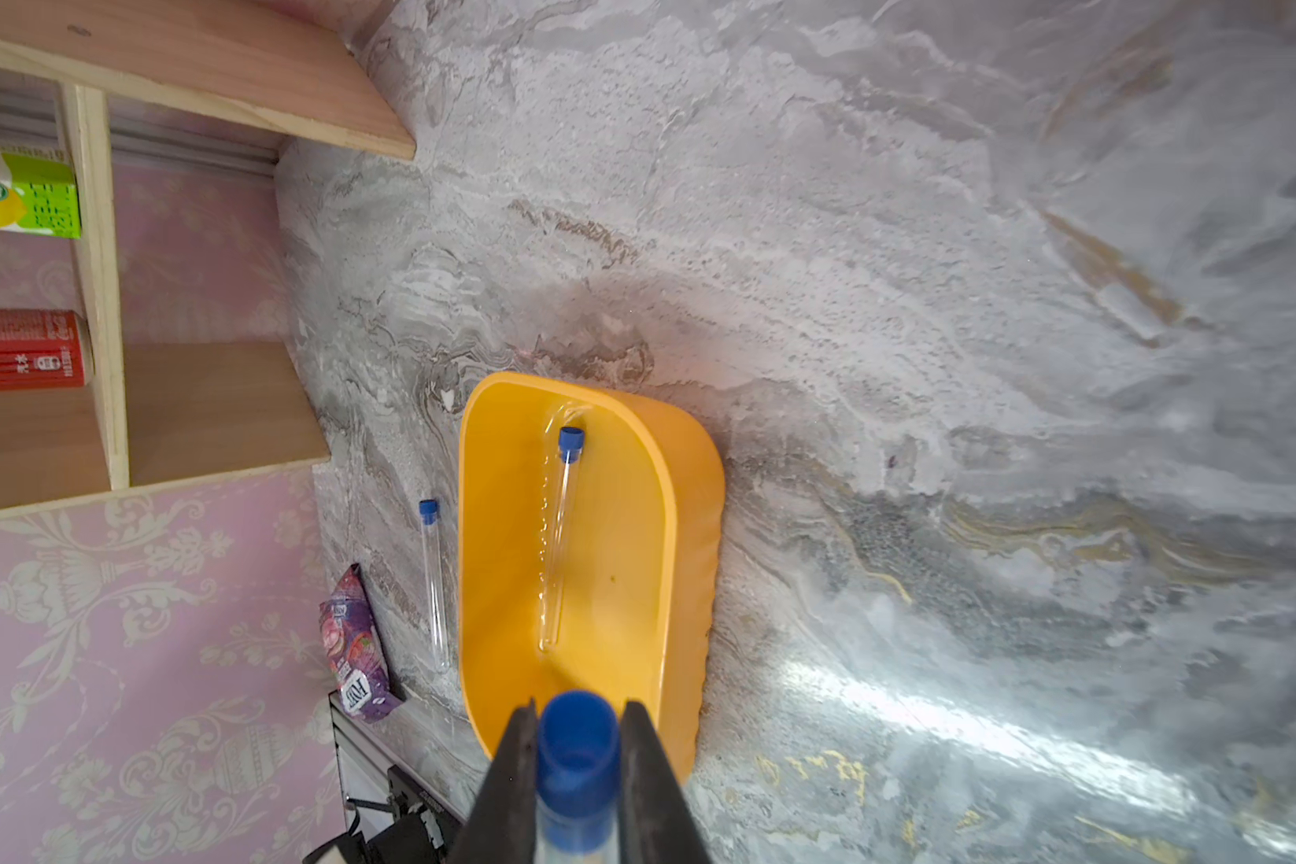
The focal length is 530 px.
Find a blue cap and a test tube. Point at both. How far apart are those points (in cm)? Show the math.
Blue cap: pixel (578, 778), depth ≈ 8.3 cm
Test tube: pixel (573, 437), depth ≈ 33.4 cm
Offset across the image ≈ 4.8 cm
Depth offset = 33.4 − 8.3 = 25.1 cm
Straight-line distance = √(offset across the image² + depth offset²) = √(4.8² + 25.1²) = 25.6 cm
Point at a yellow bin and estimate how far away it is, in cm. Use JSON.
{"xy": [646, 512], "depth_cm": 31.1}
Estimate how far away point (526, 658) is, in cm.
38.9
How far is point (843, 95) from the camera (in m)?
0.22
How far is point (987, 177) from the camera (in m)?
0.19
